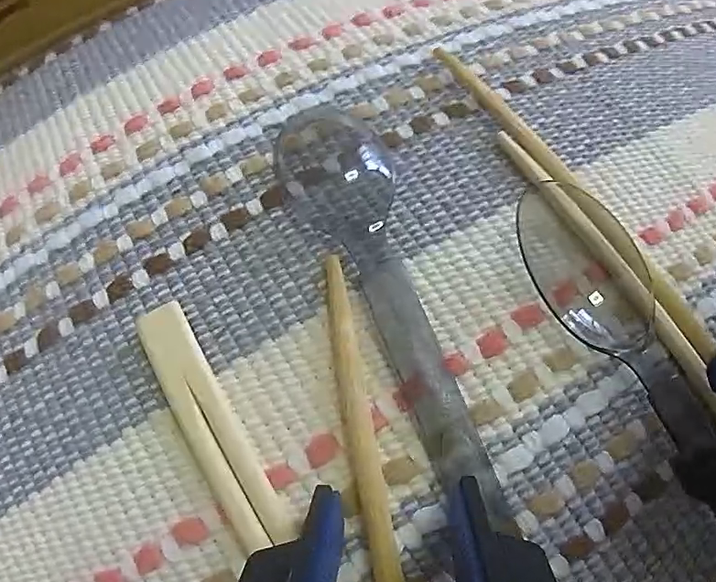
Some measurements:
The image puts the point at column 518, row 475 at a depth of 12.9 cm.
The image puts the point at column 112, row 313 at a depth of 14.8 cm.
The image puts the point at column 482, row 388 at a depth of 13.8 cm.
